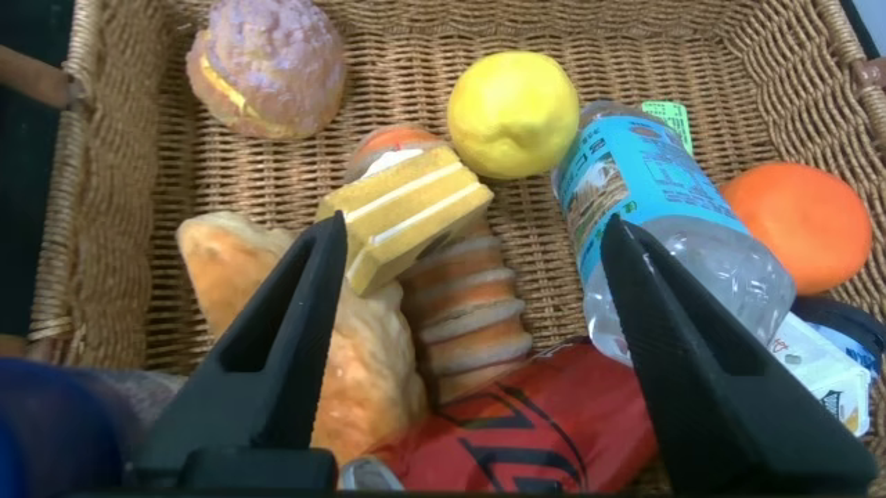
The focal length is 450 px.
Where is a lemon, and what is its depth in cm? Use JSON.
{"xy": [512, 114], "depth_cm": 20.3}
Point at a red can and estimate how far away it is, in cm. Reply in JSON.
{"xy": [539, 436], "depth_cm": 14.2}
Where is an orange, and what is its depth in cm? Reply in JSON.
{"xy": [802, 226], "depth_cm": 22.0}
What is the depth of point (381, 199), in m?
0.173
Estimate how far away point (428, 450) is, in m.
0.132
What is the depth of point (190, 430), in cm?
6.6
